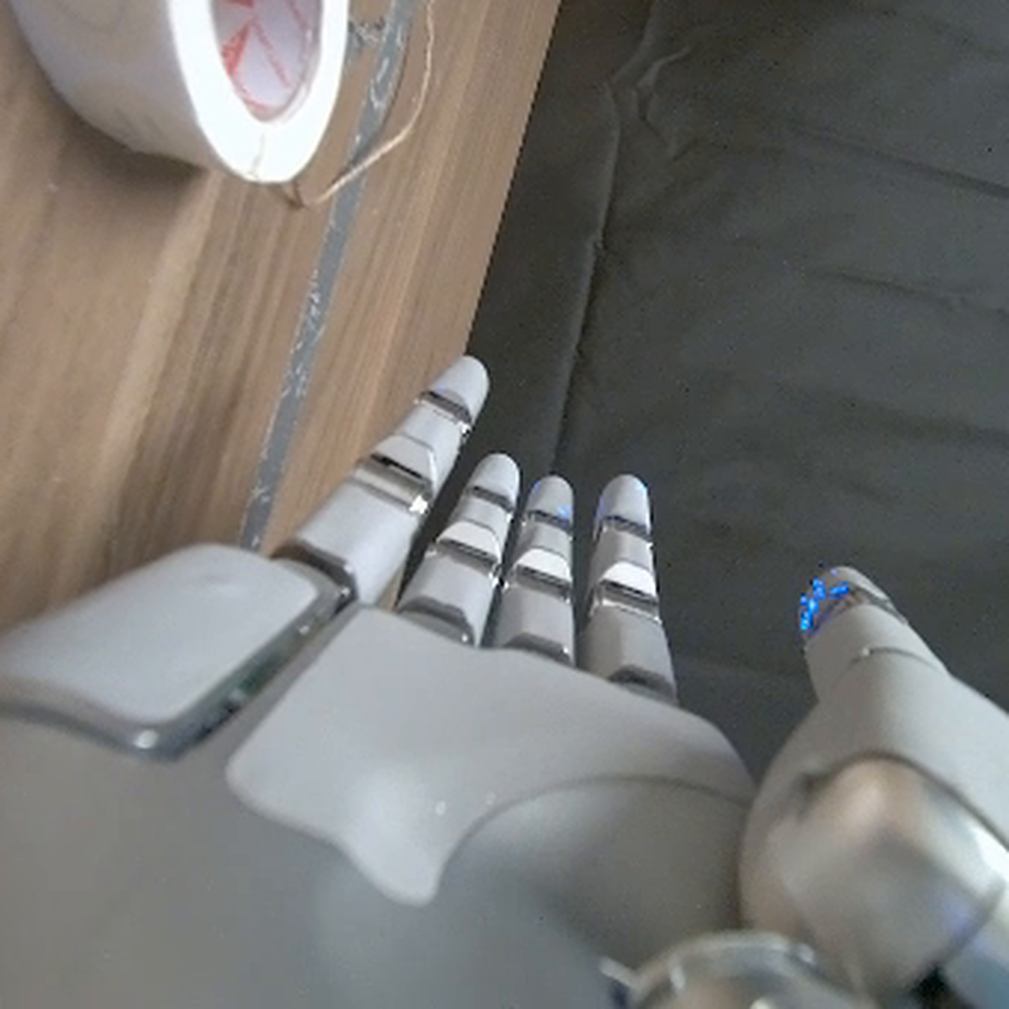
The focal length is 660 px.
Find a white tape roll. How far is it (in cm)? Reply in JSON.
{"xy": [185, 31], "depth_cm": 11.0}
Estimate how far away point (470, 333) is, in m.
0.507
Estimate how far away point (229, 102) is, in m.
0.125
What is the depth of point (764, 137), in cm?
51.7
